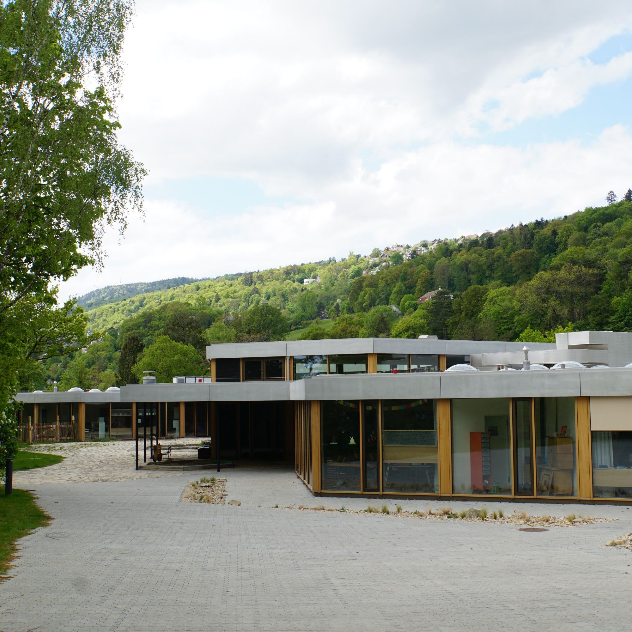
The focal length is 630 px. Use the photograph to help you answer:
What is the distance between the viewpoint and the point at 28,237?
13070mm

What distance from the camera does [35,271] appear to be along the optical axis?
1309cm

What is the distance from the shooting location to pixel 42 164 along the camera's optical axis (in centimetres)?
1284

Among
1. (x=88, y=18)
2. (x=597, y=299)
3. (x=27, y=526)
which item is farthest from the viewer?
(x=597, y=299)

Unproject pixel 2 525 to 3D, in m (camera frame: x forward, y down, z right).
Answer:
(11.65, 3.86, -5.78)

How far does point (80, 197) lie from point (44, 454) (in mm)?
22603

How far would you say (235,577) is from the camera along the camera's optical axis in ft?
28.2

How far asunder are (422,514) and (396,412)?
308cm

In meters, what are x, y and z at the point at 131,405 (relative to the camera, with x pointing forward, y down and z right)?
(43.16, 6.11, -12.56)

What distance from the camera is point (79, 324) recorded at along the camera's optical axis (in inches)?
741

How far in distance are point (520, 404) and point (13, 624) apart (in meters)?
12.7

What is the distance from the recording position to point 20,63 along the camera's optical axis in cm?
1177

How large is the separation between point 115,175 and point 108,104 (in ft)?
10.9

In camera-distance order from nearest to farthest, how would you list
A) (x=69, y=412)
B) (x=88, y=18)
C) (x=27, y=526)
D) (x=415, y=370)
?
(x=27, y=526) → (x=88, y=18) → (x=415, y=370) → (x=69, y=412)

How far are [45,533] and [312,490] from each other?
7810 millimetres

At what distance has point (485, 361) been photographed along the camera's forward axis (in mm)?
32625

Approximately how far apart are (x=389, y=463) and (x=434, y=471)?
1143mm

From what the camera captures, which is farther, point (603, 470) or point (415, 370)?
point (415, 370)

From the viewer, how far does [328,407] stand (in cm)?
1714

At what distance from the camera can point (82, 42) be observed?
14.7m

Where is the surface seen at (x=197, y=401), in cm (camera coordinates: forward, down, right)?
(2447, 331, -458)

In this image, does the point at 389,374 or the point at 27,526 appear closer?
the point at 27,526
